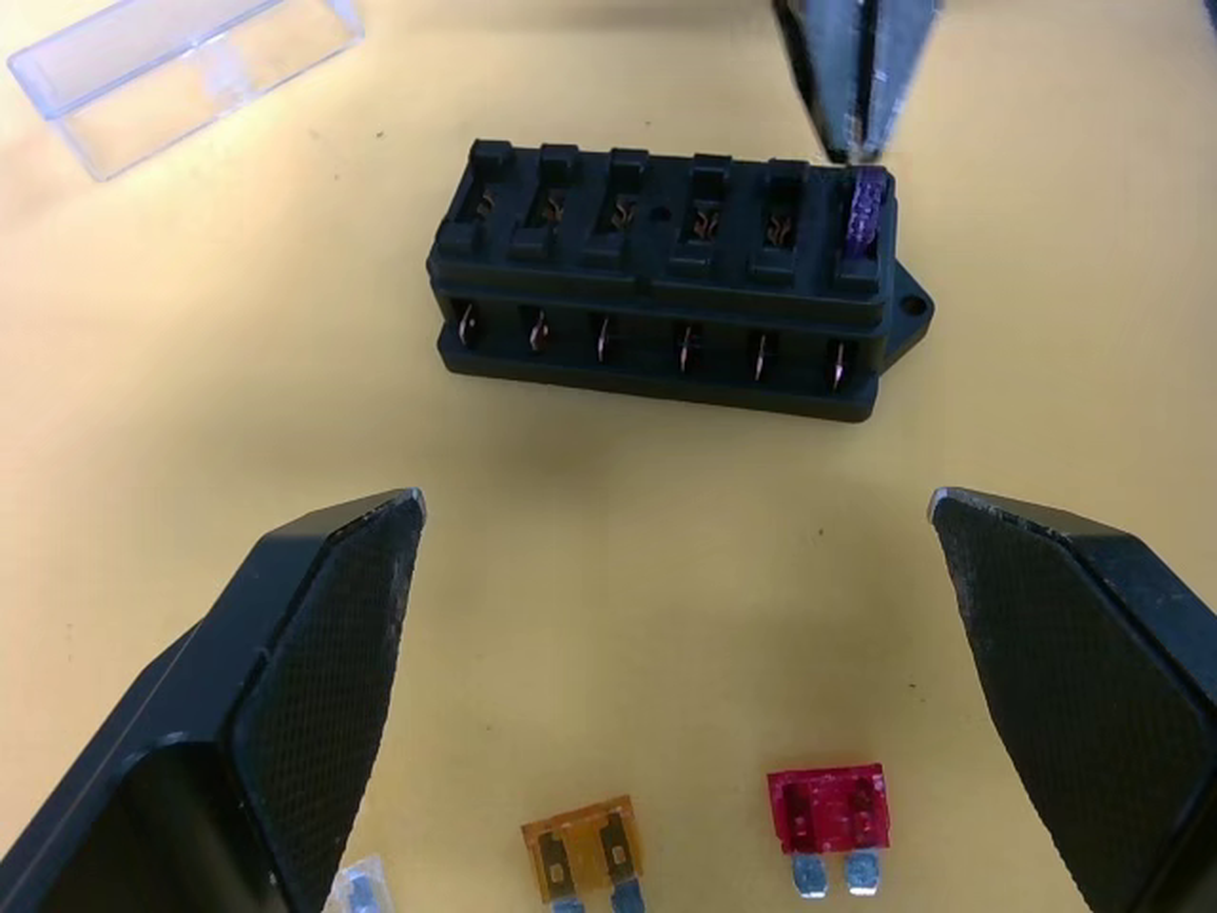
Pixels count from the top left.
From the image, the width of the black fuse box is estimated at 5 centimeters.
For the red fuse seen at (830,809) versus the purple fuse seen at (871,179), closer to the camera is the red fuse.
Judging from the image, the black fuse box is about 10 centimeters long.
